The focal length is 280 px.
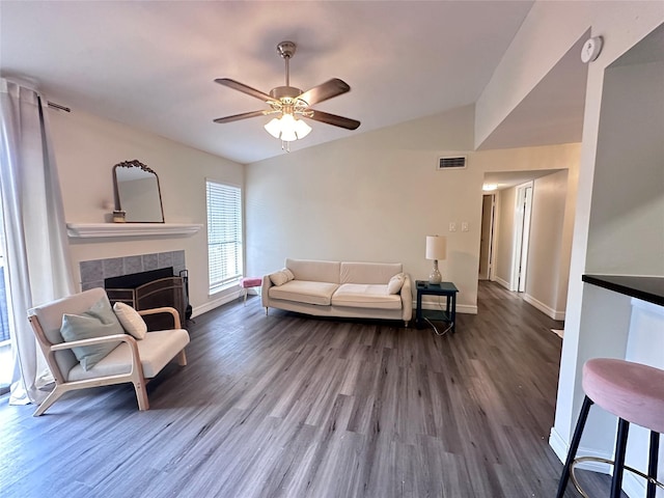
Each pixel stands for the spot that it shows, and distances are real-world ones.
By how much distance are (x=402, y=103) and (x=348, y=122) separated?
1683mm

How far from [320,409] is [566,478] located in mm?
1443

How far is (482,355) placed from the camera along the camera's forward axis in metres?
3.01

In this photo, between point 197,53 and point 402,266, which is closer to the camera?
point 197,53

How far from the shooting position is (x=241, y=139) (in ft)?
13.0

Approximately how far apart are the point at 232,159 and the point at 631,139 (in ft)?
15.7

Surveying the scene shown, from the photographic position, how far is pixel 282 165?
495 centimetres

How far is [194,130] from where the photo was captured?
3459 mm

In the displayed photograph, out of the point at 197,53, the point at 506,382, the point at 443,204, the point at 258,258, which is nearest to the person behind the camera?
the point at 197,53

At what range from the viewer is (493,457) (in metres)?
1.71

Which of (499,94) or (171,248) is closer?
(499,94)

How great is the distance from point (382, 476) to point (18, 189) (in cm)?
316

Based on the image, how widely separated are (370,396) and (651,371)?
5.44 feet

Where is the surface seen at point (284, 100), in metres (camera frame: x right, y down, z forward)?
(-0.34, -1.06, 2.02)

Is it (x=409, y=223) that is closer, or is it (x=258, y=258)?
(x=409, y=223)

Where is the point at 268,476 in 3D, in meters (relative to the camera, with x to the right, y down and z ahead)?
(-0.35, 1.26, 1.57)

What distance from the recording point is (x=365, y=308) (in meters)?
3.82

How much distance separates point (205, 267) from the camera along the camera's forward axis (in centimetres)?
444

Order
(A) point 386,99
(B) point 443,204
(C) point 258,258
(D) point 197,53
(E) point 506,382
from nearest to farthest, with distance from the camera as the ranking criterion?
(D) point 197,53, (E) point 506,382, (A) point 386,99, (B) point 443,204, (C) point 258,258

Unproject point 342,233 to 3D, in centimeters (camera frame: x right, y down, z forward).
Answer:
(18, -25, 478)

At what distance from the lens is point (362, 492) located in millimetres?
1480

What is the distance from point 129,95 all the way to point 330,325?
10.9 feet

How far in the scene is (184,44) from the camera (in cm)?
201
